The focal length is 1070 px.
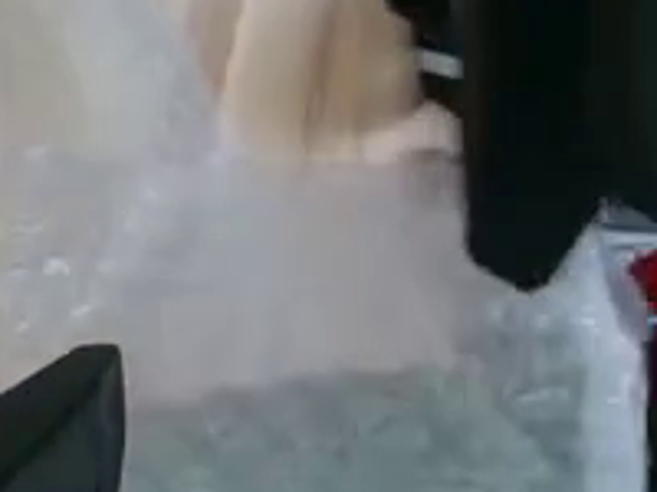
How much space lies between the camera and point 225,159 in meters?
0.33

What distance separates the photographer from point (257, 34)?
0.37 meters

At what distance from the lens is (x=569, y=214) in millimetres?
144

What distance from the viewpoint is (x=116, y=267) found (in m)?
0.26

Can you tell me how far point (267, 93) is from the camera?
37.7cm

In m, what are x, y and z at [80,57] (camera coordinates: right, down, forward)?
(-0.058, -0.044, 0.247)

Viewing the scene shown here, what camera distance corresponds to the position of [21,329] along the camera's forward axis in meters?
0.22

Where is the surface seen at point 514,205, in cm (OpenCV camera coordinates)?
(2.5, -0.6, 14.3)

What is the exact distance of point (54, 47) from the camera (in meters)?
0.23

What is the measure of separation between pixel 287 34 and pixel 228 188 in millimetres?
96

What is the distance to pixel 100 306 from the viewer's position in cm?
24.8

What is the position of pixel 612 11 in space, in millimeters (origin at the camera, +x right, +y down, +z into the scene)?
(31, -26, 116)

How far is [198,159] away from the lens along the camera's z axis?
1.018 ft
